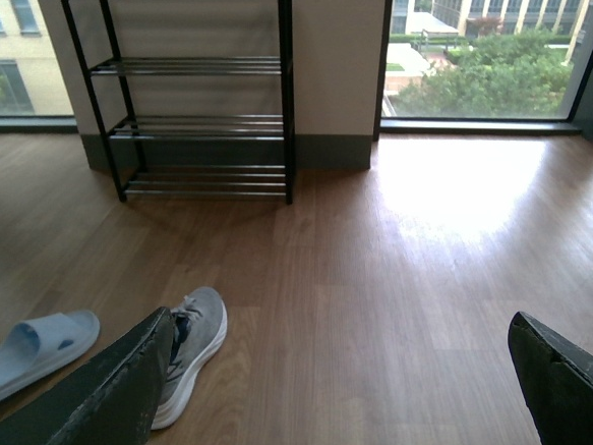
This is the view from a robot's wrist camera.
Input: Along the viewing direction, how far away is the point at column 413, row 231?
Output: 100.8 cm
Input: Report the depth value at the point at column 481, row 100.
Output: 163.7 cm
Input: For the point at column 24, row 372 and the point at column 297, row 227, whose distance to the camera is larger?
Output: the point at column 297, row 227
